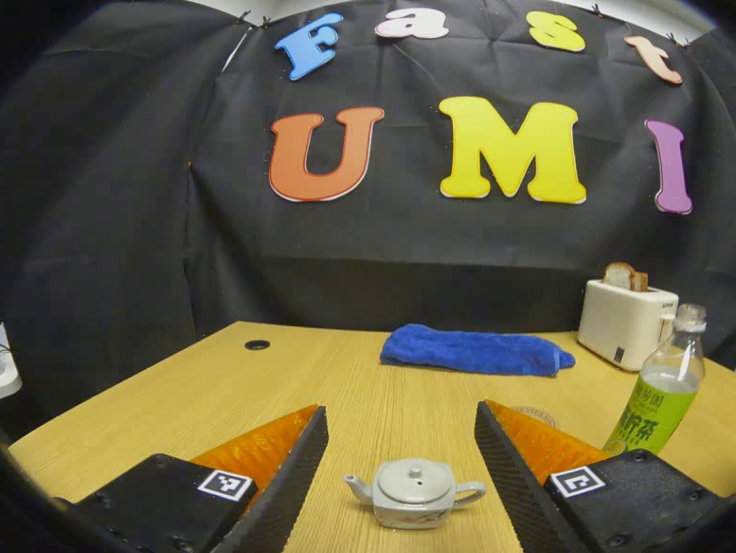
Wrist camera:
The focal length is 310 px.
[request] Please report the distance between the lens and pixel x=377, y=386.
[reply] 41.9cm.
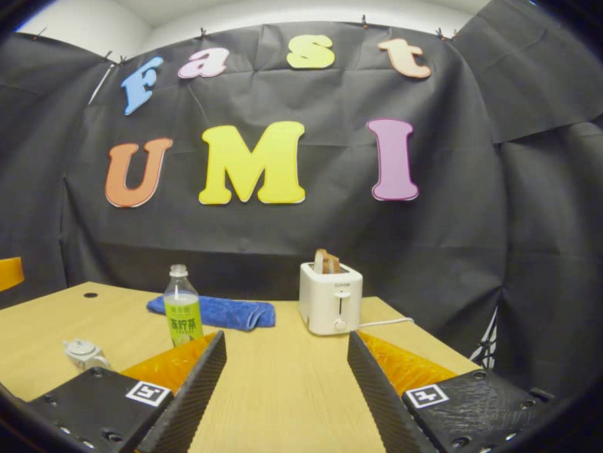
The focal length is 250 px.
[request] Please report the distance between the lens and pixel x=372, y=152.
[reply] 70.5cm.
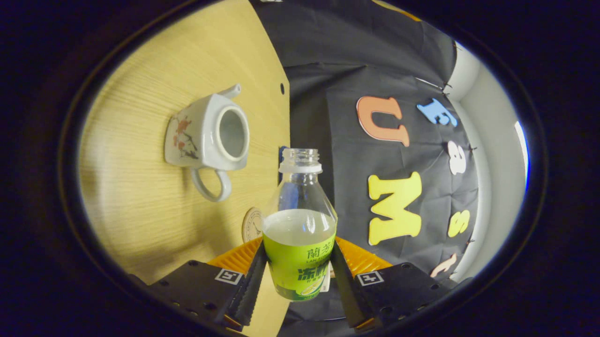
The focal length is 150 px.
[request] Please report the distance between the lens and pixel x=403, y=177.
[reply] 60.5cm.
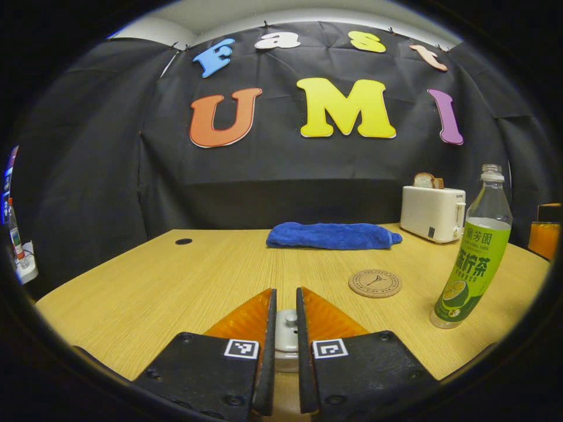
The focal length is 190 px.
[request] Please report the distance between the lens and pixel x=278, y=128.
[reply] 58.0cm.
